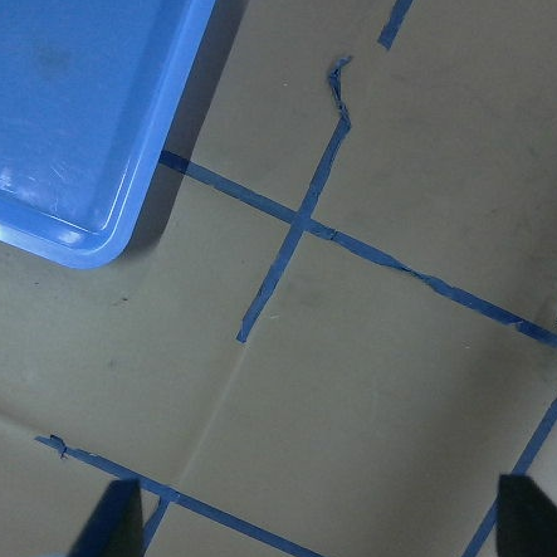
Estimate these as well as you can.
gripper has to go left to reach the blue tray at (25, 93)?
Yep

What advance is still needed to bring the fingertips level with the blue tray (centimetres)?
27

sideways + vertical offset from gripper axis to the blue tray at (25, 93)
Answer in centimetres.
19 left / 17 up

